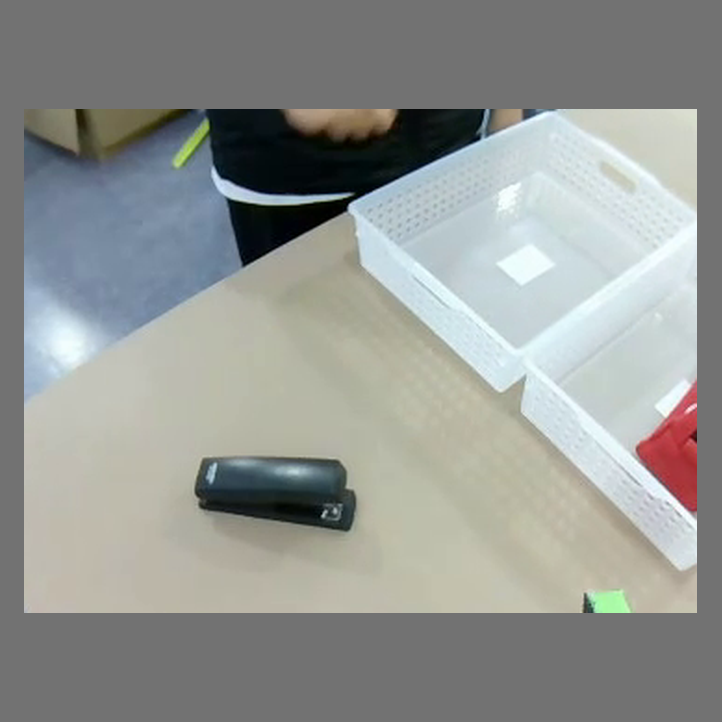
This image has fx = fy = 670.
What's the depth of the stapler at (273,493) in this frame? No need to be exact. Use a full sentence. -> The range from the camera to the stapler at (273,493) is 47 cm.
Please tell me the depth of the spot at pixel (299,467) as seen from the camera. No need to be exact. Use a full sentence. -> Seen from the camera, the spot at pixel (299,467) lies at a depth of 47 cm.
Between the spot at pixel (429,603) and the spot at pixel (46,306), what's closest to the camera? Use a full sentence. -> In this photo, of the spot at pixel (429,603) and the spot at pixel (46,306), the one closer to the camera is the spot at pixel (429,603).
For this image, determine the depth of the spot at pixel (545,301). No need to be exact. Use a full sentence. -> The camera is separated from the spot at pixel (545,301) by 64 cm.
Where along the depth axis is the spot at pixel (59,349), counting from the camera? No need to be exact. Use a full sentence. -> From the viewpoint of this photo, the spot at pixel (59,349) is 176 cm away.
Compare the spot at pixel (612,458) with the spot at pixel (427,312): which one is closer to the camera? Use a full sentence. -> Of the spot at pixel (612,458) and the spot at pixel (427,312), the lower depth value goes to the spot at pixel (612,458).
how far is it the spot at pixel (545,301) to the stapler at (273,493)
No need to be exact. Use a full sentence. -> The spot at pixel (545,301) and the stapler at (273,493) are 33 cm apart.
